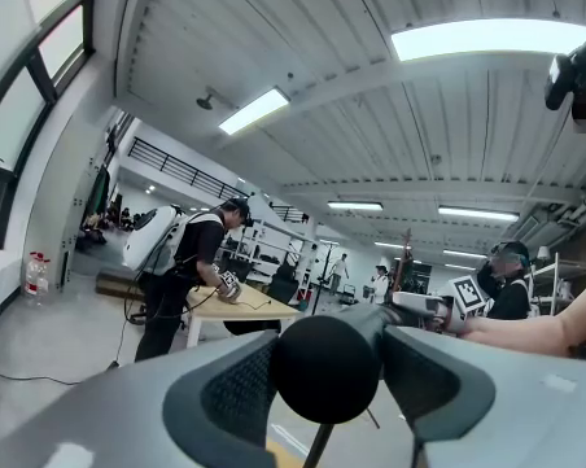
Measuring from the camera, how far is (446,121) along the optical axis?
141.9cm

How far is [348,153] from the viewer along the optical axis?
267.0 cm

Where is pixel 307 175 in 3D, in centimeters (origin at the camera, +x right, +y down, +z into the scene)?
(28.4, -118.9, 388.1)

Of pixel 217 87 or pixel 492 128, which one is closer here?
pixel 492 128

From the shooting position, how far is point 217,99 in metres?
2.278

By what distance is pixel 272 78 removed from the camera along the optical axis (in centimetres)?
175.2

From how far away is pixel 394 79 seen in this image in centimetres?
113.3

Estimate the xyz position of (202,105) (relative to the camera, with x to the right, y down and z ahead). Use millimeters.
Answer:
(-1034, -1393, 1893)

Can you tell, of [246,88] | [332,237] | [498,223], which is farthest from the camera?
[332,237]

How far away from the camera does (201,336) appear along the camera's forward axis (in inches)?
88.61

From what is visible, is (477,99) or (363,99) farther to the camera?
(363,99)

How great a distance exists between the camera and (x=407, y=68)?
105.0 centimetres

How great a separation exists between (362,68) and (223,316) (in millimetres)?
2270

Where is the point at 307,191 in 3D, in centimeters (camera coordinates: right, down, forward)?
(31.7, -95.3, 428.3)

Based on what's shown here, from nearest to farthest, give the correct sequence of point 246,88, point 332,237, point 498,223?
point 246,88, point 498,223, point 332,237

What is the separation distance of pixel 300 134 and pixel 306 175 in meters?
1.319

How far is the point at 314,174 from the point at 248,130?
1.532 meters

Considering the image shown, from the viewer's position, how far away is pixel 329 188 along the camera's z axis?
12.606 ft

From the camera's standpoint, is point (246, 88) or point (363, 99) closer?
point (363, 99)

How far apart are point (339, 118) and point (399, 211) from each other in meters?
2.820

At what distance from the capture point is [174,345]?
72.49 inches

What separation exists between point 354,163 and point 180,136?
3.098 metres

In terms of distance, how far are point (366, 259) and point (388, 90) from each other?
4724mm
